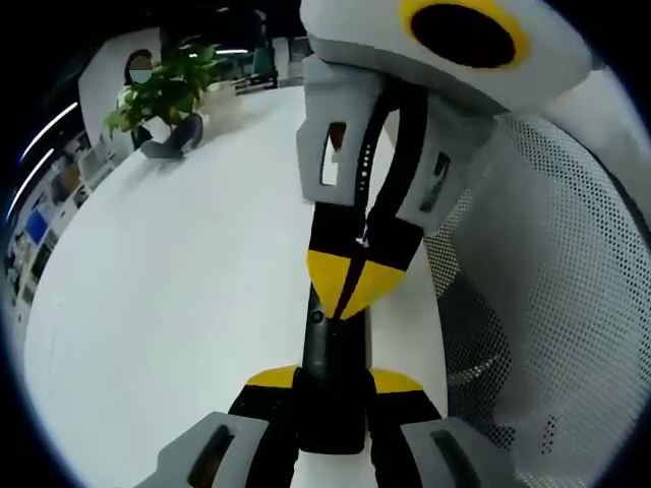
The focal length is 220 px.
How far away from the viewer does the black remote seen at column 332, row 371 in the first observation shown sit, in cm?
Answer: 11.2 cm
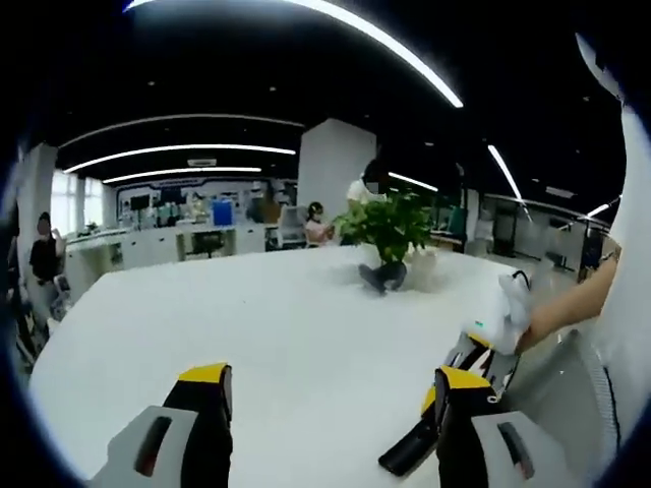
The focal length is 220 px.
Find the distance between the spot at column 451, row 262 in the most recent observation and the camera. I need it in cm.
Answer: 116.4 cm
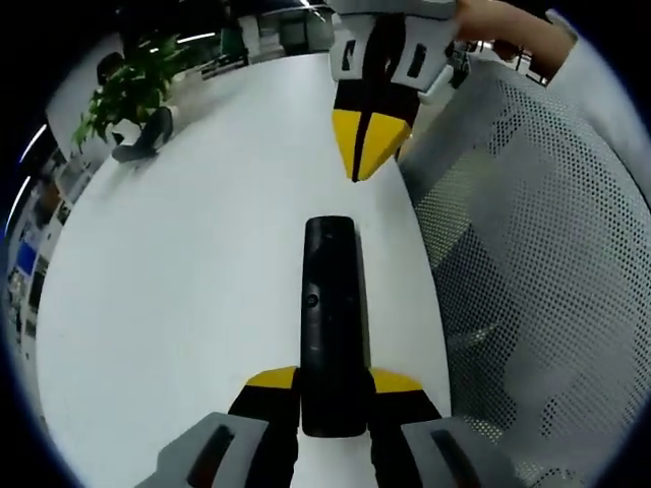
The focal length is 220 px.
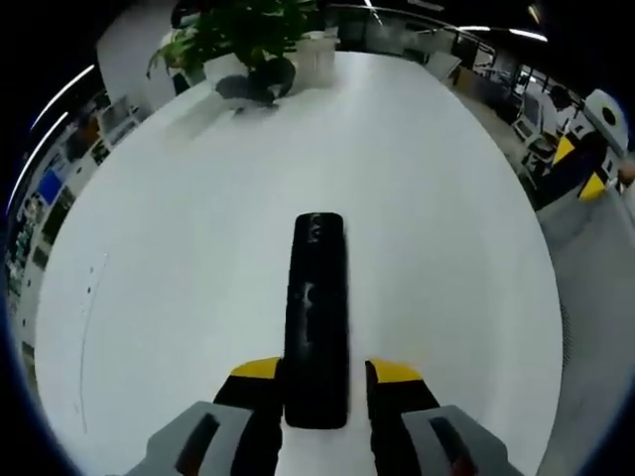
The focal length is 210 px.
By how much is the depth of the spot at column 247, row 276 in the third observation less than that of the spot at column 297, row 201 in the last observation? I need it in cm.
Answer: 3.4 cm
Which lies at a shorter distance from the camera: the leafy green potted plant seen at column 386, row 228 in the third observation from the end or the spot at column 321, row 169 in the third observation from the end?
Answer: The leafy green potted plant seen at column 386, row 228 in the third observation from the end
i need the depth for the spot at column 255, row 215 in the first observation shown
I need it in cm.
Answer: 21.8 cm
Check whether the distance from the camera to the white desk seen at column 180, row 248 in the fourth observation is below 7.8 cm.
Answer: No
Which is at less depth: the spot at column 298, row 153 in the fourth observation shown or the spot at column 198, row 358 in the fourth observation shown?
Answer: The spot at column 198, row 358 in the fourth observation shown
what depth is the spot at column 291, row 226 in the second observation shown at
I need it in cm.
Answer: 252.6 cm
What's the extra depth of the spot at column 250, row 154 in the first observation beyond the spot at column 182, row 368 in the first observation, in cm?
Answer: 19.9 cm
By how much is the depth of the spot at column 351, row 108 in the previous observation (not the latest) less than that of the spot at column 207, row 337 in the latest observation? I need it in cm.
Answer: 2.5 cm
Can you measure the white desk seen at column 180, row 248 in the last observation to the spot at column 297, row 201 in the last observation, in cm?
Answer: 13.0 cm
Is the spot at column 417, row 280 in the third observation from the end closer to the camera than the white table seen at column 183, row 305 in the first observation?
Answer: No
